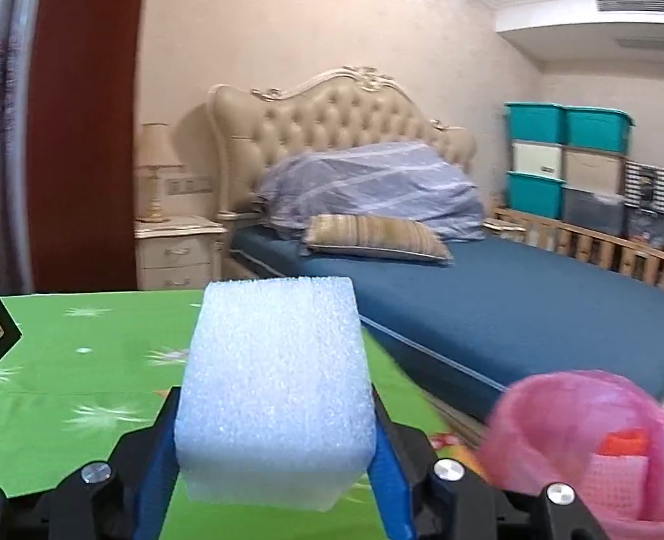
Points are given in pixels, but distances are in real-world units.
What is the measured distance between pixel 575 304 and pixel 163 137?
6.253ft

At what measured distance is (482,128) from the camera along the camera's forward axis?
3.18 m

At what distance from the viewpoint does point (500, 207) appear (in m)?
3.47

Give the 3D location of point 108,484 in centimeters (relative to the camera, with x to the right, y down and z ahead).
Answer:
(-4.3, 4.2, 6.0)

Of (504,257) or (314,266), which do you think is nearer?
(314,266)

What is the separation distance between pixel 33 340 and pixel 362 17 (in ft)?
9.22

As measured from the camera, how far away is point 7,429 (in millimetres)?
233

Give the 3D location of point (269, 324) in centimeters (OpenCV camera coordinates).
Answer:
(-1.9, 1.7, 12.2)

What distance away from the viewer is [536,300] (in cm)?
114.7

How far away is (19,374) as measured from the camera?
12.34 inches

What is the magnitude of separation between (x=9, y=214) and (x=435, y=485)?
2052 millimetres

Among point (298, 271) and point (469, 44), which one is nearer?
point (298, 271)

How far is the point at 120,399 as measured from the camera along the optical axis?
12.32 inches

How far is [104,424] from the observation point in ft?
0.90

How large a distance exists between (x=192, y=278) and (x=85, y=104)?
1.17 metres

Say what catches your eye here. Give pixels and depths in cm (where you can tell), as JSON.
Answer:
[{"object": "dark red pillar", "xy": [81, 101], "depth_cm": 71.3}, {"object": "pink bag", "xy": [614, 454]}, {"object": "nightstand", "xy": [179, 248], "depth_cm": 173.2}, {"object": "blue bed", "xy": [498, 294], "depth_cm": 118.9}]

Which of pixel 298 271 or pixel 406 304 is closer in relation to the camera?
pixel 406 304

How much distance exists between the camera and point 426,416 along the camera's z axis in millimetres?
339
